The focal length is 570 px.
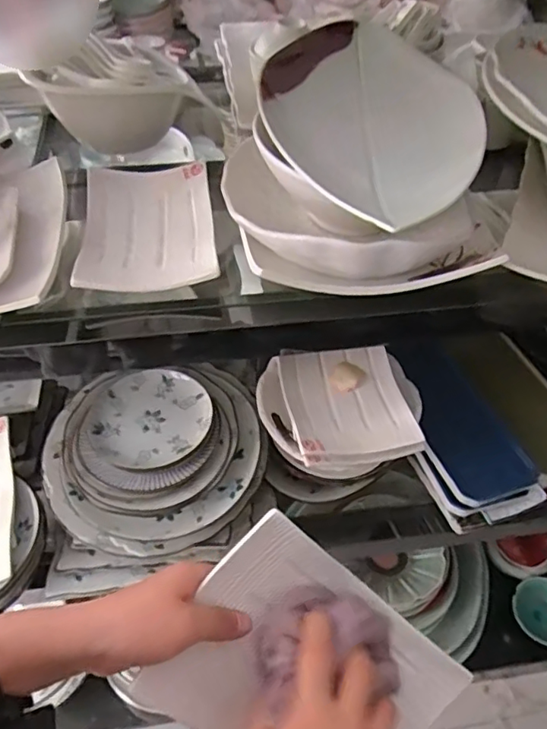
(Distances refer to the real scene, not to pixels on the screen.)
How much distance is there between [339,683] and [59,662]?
0.170m

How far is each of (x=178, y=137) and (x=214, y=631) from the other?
3.022 feet

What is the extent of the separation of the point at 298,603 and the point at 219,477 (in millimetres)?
305

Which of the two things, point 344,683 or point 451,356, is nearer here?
point 344,683

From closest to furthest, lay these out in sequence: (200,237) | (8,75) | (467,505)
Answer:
(200,237) → (467,505) → (8,75)

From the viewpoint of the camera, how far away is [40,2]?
2.168 m

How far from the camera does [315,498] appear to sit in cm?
78.8

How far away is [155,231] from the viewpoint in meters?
0.658

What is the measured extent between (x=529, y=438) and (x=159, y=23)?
182.4 centimetres

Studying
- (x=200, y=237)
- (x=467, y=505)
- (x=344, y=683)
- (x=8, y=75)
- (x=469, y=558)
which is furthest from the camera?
(x=469, y=558)

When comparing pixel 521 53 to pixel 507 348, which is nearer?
pixel 521 53

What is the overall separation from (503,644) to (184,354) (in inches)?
41.47

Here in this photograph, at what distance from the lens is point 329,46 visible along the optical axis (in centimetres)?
67.4

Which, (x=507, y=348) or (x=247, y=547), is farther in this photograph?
(x=507, y=348)

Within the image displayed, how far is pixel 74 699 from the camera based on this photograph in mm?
1071

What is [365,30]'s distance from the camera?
0.743m

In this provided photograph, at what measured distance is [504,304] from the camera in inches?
25.69

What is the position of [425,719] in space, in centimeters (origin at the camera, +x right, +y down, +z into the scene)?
(11.5, 26.7, 42.8)

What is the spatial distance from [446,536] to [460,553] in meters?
0.348

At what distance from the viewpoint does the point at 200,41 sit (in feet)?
6.374

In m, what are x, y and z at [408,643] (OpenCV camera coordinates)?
(0.100, 0.208, 0.424)

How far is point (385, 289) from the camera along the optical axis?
573 millimetres

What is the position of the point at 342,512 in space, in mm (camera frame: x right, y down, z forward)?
(104, 225, 861)
